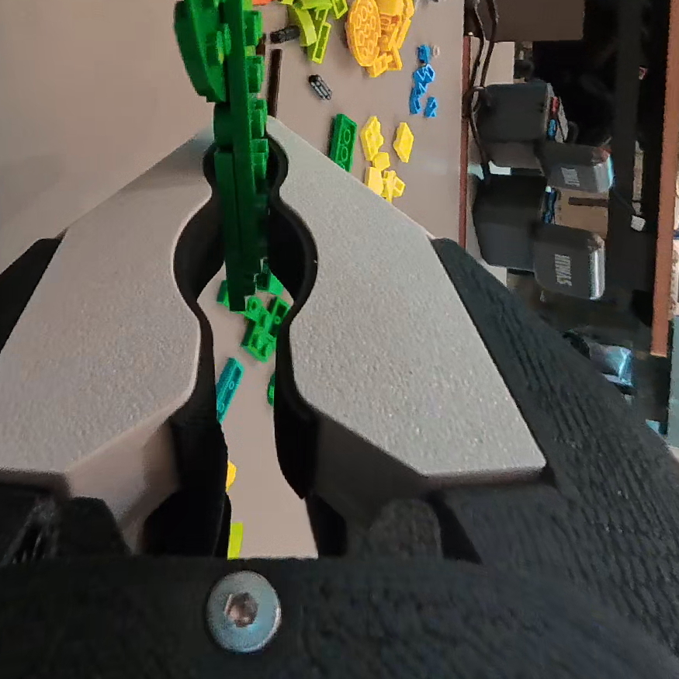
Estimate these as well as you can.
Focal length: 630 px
### the surface at (140, 458) or the surface at (223, 445) nearer to camera
The surface at (140, 458).

### The surface at (219, 281) is how far from the camera? (Unit: cm)
About 20.7 centimeters.

### Check which of the surface at (546, 119) and the surface at (205, 393) is farther from the camera.
The surface at (546, 119).

### What's the camera depth reading for the surface at (216, 59)? (Unit: cm)
About 8.3 centimeters.

### How far is it from the surface at (216, 59) over to the surface at (223, 445)? (Unit: cm)
About 16.1 centimeters.

